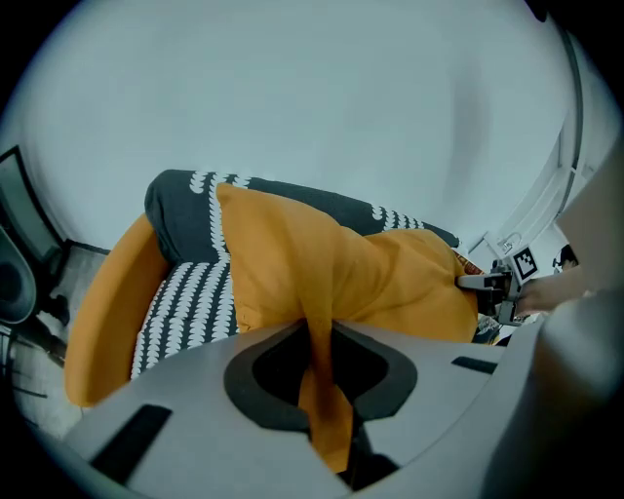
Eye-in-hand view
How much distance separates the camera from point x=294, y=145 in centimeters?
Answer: 35.4
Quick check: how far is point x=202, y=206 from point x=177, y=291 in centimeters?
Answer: 27.5
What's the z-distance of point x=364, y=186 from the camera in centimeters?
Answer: 46.4
